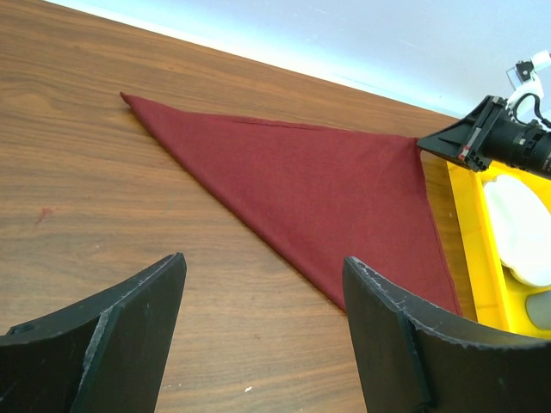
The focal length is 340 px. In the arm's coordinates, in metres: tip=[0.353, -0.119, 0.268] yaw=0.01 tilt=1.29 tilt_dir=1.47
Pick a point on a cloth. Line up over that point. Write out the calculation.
Cloth: pixel (328, 194)
Going straight down, the gripper lands at: (184, 322)
Error right in the picture ≈ 0.186 m
Error up in the picture ≈ 0.190 m
Picture right, in the arm's axes = (cos(yaw), sin(yaw)) = (cos(0.01), sin(0.01)) = (1.000, 0.010)
Picture up, in the arm's axes = (-sin(yaw), cos(yaw)) = (-0.010, 1.000)
Move = error right × picture right + error up × picture up = 0.186 × (1.000, 0.010) + 0.190 × (-0.010, 1.000) = (0.184, 0.192) m
New position = tip + move = (0.353, -0.119) + (0.184, 0.192) = (0.537, 0.073) m
Distance to move = √(0.184² + 0.192²) = 0.266 m
Already lined up (within 0.02 m)? 0.266 ≥ 0.02, so no
